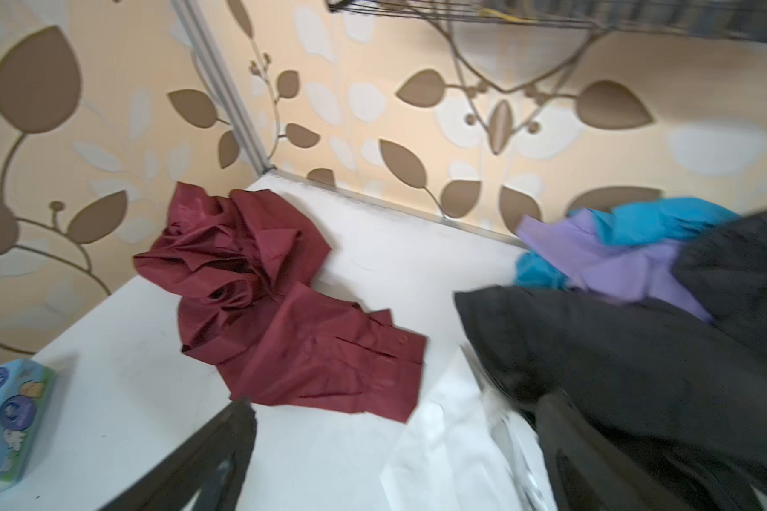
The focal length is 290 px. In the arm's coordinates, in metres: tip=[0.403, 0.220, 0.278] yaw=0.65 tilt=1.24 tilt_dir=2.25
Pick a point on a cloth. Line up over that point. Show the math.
Cloth: at (294, 346)
Spot straight below the gripper: (416, 503)
Offset right in the picture ~ -0.155 m
Offset up in the picture ~ 0.155 m
Picture right, in the arm's axes = (cos(yaw), sin(yaw)) = (cos(0.65), sin(0.65)) = (0.796, 0.605)
Picture up, in the arm's axes = (-sin(yaw), cos(yaw)) = (-0.605, 0.796)
Move = offset right * picture right + offset up * picture up = -0.155 * (0.796, 0.605) + 0.155 * (-0.605, 0.796) = (-0.217, 0.030) m
New position = tip + move = (0.403, 0.220) + (-0.217, 0.030) = (0.186, 0.250) m
Length of the move = sqrt((-0.217)**2 + 0.030**2) = 0.219 m
Already lined up (within 0.02 m)? 0.219 >= 0.02, so no
